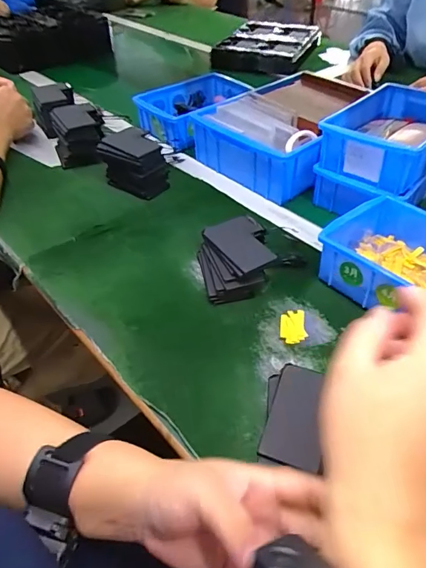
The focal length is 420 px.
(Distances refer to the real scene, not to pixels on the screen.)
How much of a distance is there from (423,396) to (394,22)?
1217 mm

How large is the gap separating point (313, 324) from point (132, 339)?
192 mm

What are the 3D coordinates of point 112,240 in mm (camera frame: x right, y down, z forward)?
(-137, -59, 575)

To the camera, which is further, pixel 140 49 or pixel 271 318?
pixel 140 49

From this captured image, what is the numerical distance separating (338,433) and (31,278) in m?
0.435

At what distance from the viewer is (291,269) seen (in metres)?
0.521

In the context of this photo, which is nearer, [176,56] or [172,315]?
[172,315]

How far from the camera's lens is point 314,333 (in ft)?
1.451

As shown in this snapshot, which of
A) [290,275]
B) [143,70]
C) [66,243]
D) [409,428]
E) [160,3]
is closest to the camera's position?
[409,428]

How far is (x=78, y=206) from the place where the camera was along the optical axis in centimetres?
65.6

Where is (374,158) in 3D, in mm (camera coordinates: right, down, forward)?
(199, -154, 523)

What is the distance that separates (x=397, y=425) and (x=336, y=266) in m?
0.300

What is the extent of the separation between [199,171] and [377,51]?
0.562 metres

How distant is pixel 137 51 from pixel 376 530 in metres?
1.369

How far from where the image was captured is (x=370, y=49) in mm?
965

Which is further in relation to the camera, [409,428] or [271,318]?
[271,318]

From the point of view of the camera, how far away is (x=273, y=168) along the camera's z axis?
60.8 cm

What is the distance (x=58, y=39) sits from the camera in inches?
45.34

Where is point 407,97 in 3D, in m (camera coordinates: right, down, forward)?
(0.288, -0.277, 0.629)

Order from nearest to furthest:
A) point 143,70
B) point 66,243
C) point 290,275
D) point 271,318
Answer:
point 271,318 → point 290,275 → point 66,243 → point 143,70

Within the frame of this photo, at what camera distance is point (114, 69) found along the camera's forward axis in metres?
1.117

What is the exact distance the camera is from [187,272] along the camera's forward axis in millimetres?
520

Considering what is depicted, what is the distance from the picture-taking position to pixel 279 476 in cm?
26.1
